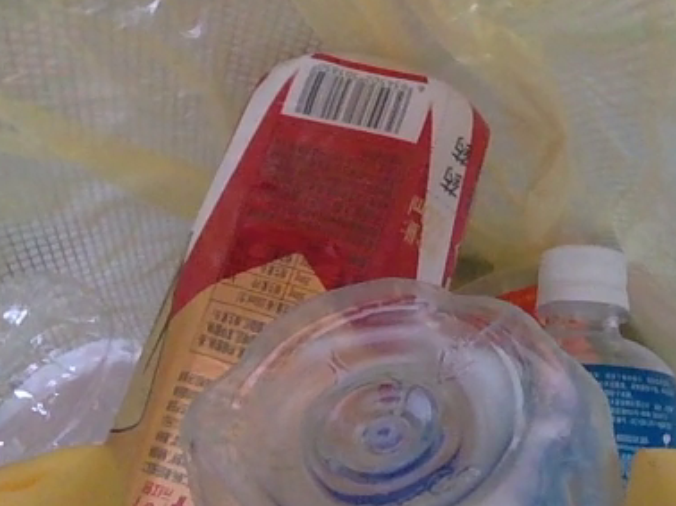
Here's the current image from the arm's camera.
Q1. Would you say the yellow-green bag at pixel x=63, y=59 or the white-cap bottle at pixel x=601, y=329 is farther from the gripper's fingertips?
A1. The white-cap bottle

Q2. Is the barcode bottle at pixel x=333, y=202 at a larger or smaller distance from the camera than the white-cap bottle at pixel x=601, y=329? Say farther or closer.
A2. Closer

Q3. Using the barcode bottle at pixel x=333, y=202 as the origin, is the yellow-green bag at pixel x=63, y=59 up or down along the image's vertical axis?
A3. Up

Q4. If the barcode bottle at pixel x=333, y=202 stays put, which way does the white-cap bottle at pixel x=601, y=329 go to reach it, right or left?
A4. Left

